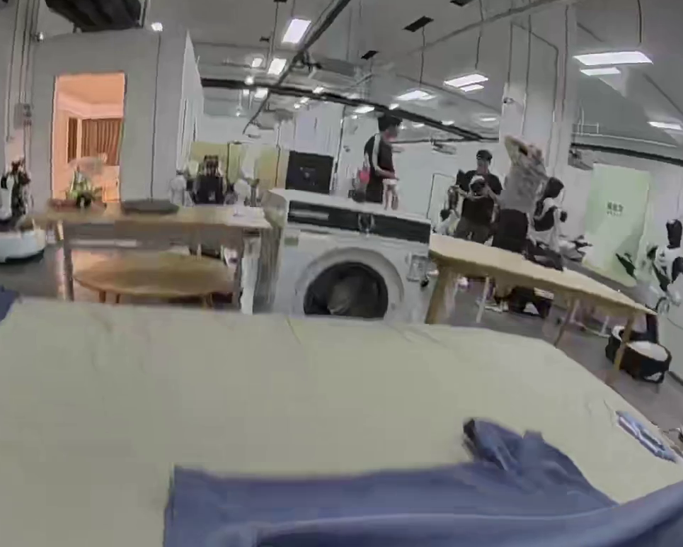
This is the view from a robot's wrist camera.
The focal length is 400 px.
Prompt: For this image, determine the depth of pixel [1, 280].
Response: 2.43 meters

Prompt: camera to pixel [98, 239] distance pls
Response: 1.38 meters

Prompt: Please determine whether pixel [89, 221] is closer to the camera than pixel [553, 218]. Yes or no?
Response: Yes

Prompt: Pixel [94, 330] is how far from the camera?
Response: 0.72 meters

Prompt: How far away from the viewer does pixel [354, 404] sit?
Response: 0.66 meters

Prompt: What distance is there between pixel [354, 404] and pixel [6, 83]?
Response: 6.22 meters

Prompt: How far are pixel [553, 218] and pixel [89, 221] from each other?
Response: 4.38 meters

